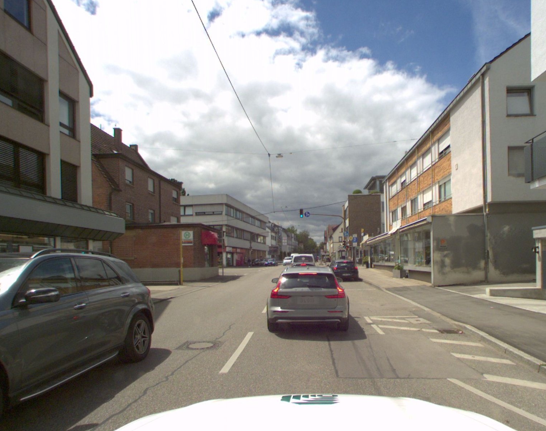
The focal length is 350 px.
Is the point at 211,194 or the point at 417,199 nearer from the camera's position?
the point at 417,199

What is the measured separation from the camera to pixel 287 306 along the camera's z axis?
281 inches

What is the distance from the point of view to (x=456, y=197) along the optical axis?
19566mm

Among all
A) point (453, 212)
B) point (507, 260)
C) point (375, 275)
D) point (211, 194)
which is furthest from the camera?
point (211, 194)

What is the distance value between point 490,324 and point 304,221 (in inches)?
1230

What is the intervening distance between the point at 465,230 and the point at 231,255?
52.8 meters

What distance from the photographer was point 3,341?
3213mm

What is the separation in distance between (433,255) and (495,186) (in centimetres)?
414

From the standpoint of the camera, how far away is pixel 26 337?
3504 millimetres

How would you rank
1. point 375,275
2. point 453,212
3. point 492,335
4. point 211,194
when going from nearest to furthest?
point 492,335 < point 453,212 < point 375,275 < point 211,194

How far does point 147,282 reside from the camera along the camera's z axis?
21.1ft

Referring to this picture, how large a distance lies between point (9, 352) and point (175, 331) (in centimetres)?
493

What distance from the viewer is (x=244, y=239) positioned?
71336mm

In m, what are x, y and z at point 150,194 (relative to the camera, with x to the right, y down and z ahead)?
(-11.28, -1.74, 34.43)

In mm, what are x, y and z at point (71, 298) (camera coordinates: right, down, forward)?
(-2366, 982, 4281)

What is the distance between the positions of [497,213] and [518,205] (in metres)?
1.03

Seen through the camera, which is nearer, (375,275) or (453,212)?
(453,212)

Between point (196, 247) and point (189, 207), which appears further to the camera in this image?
point (189, 207)

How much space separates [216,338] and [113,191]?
2409cm

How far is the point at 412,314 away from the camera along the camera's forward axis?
373 inches

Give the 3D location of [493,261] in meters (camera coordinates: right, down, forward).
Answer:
(10.51, 2.10, 15.59)

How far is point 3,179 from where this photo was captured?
13985mm

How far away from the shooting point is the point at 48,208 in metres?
14.1
